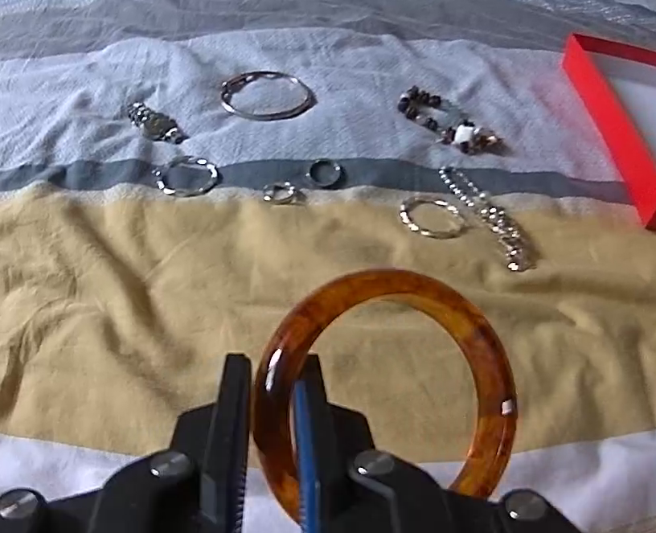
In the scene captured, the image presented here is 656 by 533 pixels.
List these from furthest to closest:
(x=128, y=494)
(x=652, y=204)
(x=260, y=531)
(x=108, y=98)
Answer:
(x=108, y=98)
(x=652, y=204)
(x=260, y=531)
(x=128, y=494)

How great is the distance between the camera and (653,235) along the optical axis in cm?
29.4

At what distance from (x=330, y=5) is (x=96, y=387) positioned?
1.460 feet

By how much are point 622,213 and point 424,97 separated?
17.6cm

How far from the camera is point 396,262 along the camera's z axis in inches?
10.59

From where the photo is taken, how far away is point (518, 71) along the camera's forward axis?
0.408 meters

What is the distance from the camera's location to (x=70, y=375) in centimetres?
21.5

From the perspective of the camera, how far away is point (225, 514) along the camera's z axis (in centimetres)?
6.8

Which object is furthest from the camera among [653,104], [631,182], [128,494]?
[653,104]

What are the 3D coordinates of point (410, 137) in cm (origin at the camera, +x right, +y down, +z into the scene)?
(6.0, -9.1, 33.9)

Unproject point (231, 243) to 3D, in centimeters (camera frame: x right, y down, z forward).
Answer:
(-5.4, -1.3, 27.2)

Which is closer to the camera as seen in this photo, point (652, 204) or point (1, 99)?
point (652, 204)

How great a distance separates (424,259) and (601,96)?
23.0 centimetres

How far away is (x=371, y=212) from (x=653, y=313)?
0.627 feet

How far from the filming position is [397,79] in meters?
0.389

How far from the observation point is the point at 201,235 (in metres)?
0.275

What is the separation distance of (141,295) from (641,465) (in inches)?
10.84

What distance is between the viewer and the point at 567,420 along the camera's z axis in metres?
0.216

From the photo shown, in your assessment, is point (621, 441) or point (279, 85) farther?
point (279, 85)

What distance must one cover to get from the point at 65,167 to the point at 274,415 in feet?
0.918

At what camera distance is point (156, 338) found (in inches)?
9.12

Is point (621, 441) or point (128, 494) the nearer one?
point (128, 494)

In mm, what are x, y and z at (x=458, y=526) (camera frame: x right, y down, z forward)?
(22, 42, 70)
